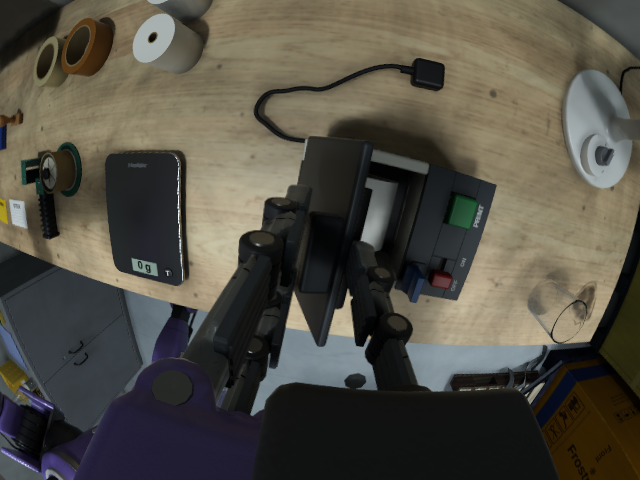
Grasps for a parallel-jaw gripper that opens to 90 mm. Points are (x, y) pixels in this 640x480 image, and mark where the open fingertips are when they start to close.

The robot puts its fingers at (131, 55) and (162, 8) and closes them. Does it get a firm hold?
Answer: No

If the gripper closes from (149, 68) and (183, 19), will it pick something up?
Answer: Yes

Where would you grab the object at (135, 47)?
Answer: [[149, 71], [182, 16]]

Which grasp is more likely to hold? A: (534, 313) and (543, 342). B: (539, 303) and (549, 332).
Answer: B

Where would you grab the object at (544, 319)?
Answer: [[535, 324], [572, 284]]

